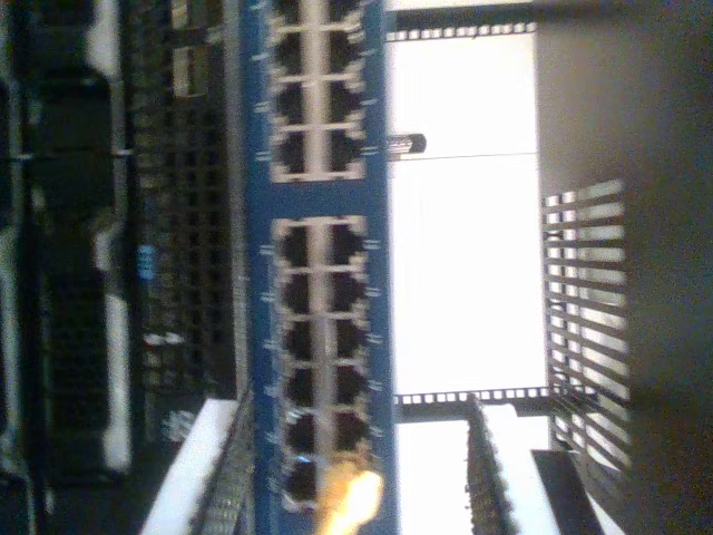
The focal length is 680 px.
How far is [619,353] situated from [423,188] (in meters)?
0.52

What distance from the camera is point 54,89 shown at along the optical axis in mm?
187

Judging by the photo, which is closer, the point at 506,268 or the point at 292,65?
the point at 292,65

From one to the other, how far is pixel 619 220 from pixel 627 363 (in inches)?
3.51

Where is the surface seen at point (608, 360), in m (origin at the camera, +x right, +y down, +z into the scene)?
(0.162, 0.064, 0.452)

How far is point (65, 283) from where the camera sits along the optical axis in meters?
0.19

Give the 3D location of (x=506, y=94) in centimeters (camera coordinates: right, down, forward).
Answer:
(18.3, -22.0, 87.9)

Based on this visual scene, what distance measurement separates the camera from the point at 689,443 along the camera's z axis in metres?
0.35

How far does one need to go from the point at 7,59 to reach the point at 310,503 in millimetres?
152

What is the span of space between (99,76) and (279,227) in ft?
0.21

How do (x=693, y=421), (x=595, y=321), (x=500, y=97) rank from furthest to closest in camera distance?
1. (x=500, y=97)
2. (x=595, y=321)
3. (x=693, y=421)

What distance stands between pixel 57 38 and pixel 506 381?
2.677ft

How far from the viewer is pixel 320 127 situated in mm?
200

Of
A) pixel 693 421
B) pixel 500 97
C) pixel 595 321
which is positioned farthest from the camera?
pixel 500 97

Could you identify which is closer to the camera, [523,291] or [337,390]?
[337,390]

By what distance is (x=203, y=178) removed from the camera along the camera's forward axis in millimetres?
190

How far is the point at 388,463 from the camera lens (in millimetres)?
203

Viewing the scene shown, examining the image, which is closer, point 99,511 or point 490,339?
point 99,511

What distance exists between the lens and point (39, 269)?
188 mm

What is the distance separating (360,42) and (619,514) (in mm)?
373

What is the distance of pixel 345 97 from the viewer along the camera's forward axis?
0.20 metres

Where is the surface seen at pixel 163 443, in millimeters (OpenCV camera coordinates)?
(-57, 50, 192)

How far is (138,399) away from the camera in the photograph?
0.19 metres
